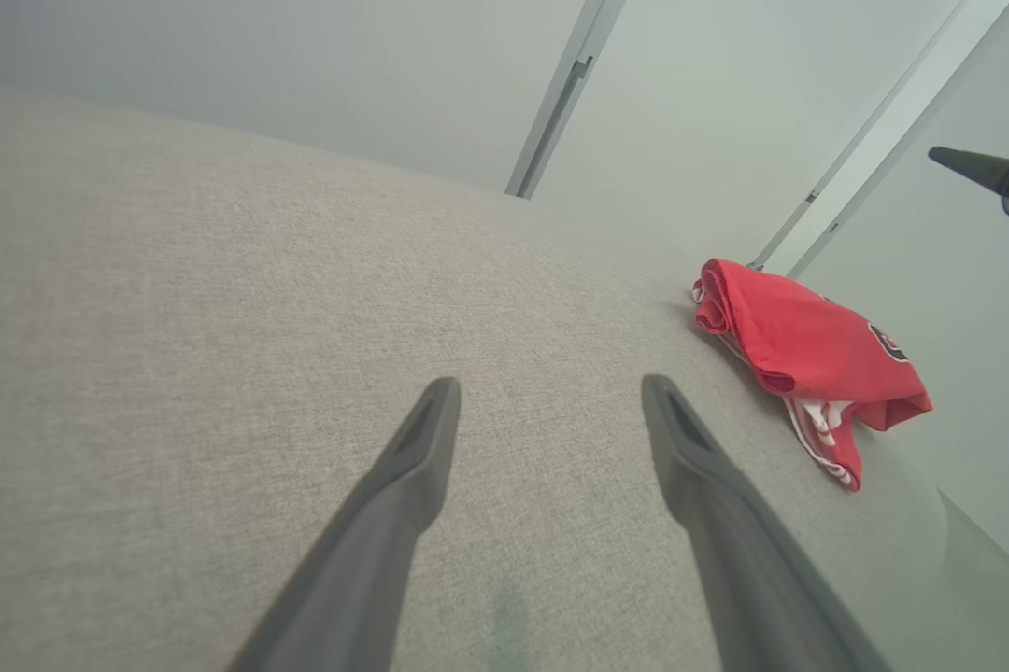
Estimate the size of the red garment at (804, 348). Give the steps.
True span ≈ 21.2 cm
Endpoints: (702, 296), (926, 410)
Span in the image = √((926 - 702)² + (410 - 296)²) = 251 px
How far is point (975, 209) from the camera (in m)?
1.016
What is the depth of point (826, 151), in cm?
115.0
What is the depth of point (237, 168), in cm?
24.7
